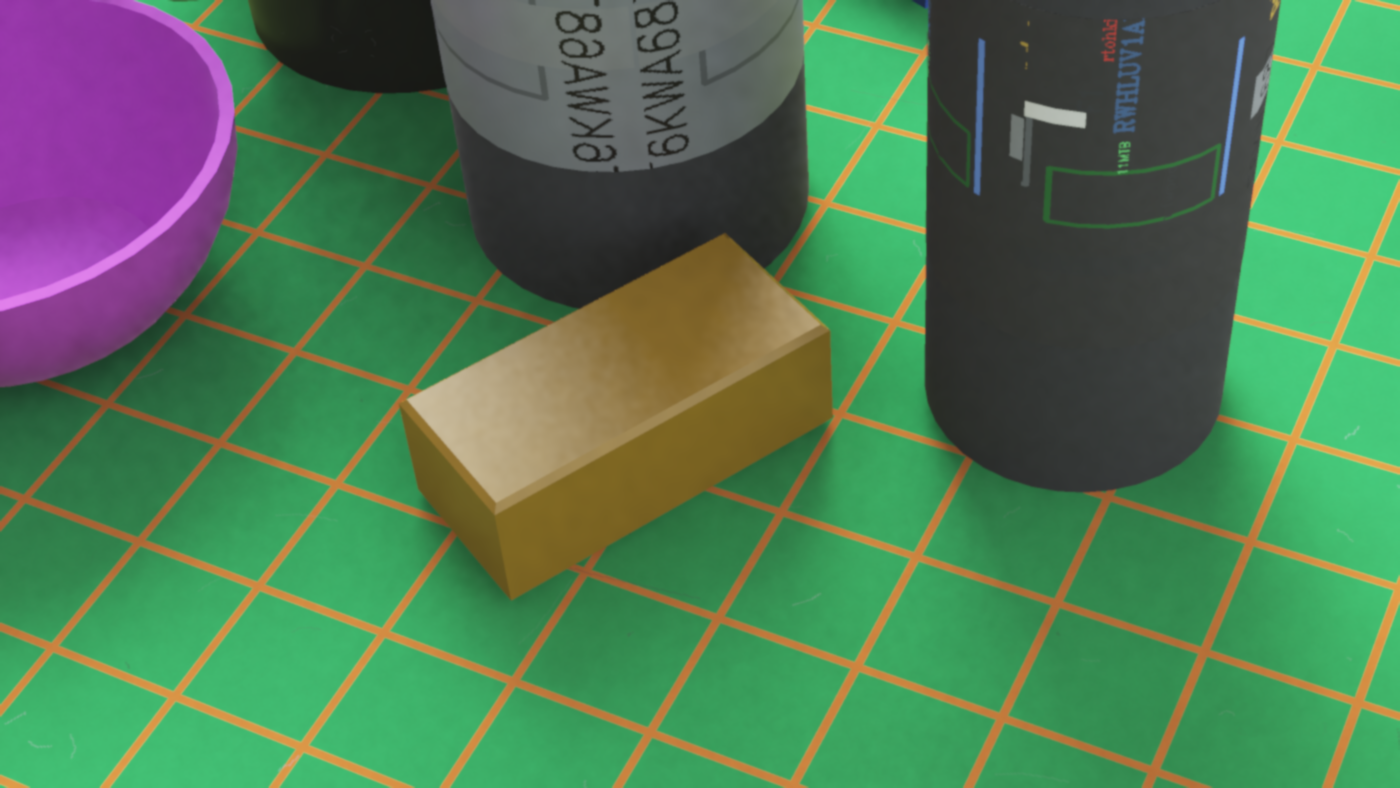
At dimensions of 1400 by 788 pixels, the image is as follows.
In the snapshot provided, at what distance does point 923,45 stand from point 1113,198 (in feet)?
0.532

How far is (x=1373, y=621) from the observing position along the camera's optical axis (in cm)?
43.1

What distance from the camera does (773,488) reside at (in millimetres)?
462

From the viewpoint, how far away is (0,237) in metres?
0.521

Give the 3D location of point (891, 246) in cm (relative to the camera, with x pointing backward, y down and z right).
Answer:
(-50.7, -3.2, 4.1)

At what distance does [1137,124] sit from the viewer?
0.389m

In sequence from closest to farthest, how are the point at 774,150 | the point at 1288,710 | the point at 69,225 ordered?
the point at 1288,710 < the point at 774,150 < the point at 69,225

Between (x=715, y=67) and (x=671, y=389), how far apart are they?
65mm

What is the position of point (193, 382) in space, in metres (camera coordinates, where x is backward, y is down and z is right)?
(-0.492, -0.002, -0.106)

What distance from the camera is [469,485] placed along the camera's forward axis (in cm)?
43.2

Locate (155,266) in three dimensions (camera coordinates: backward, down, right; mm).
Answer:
(-462, -25, -107)

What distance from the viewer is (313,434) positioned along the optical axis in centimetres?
48.0

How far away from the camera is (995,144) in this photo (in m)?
0.402

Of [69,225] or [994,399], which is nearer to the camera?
[994,399]

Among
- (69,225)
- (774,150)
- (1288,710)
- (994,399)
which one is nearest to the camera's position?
(1288,710)

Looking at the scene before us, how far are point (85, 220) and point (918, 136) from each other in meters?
0.188

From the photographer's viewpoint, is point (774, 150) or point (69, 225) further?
point (69, 225)

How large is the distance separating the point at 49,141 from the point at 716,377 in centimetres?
17.9

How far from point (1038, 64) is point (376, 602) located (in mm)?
164

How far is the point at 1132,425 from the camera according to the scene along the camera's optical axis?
44.4 centimetres

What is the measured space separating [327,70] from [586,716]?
19.7 cm

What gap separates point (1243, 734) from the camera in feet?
1.364
